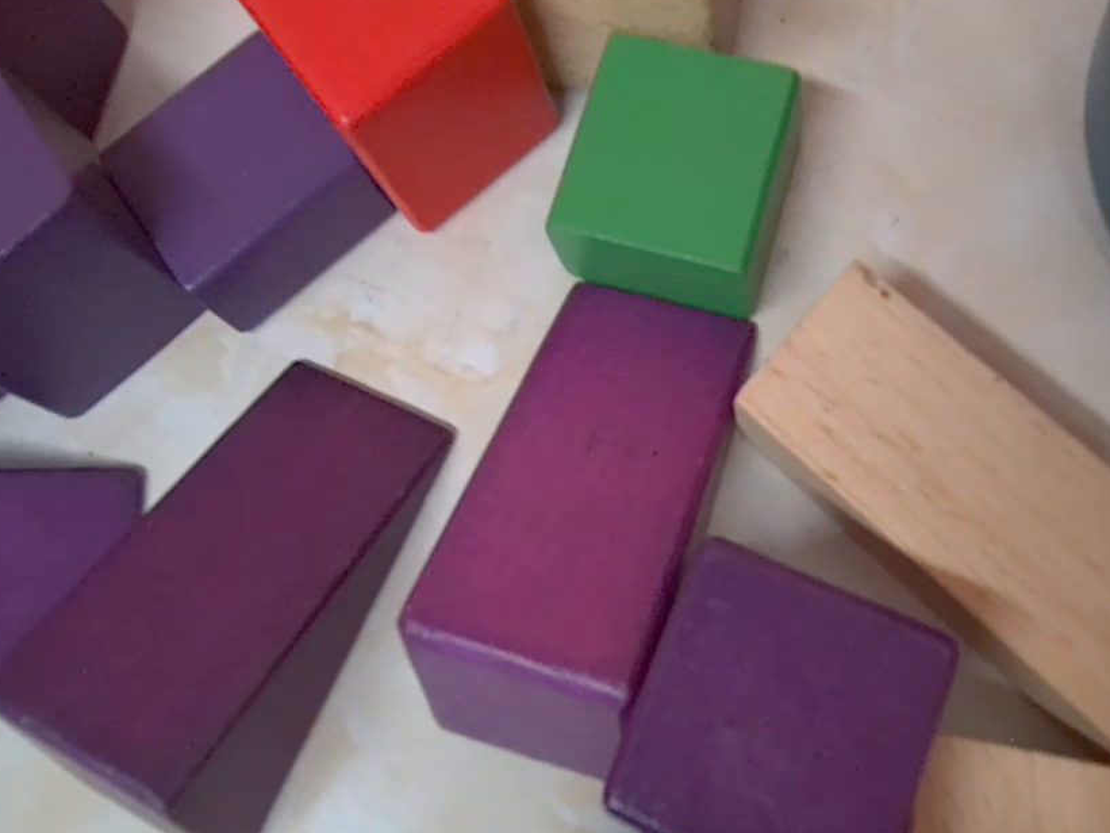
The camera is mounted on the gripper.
**Does the green block surpass 0.061 metres in width? Answer yes or no.**
no

**Roughly how far is the purple cube located at (532, 620) from the tan plank located at (1109, 609) in the actual scene? Reply in plain English.**
Measured point to point, the purple cube located at (532, 620) and the tan plank located at (1109, 609) are 0.068 metres apart.

